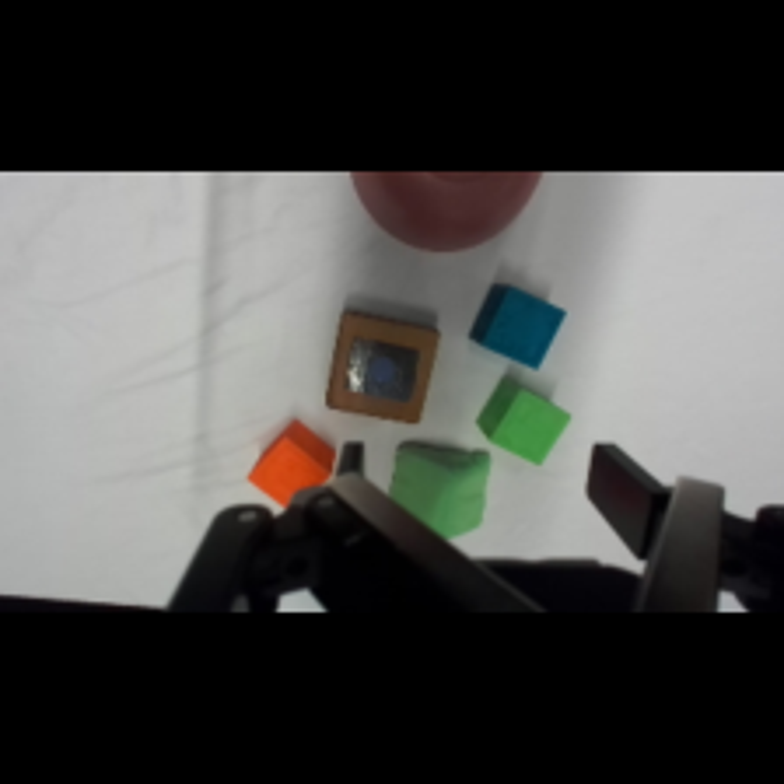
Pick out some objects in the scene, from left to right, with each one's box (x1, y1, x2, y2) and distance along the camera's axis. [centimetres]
orange cube: [248, 420, 336, 508], 38.2 cm
brown wooden square block: [326, 312, 441, 424], 37.5 cm
dark red bowl: [354, 172, 542, 252], 36.0 cm
bright green cube: [388, 444, 490, 539], 40.3 cm
blue cube: [472, 284, 567, 371], 36.9 cm
bright green cube: [480, 378, 570, 466], 37.9 cm

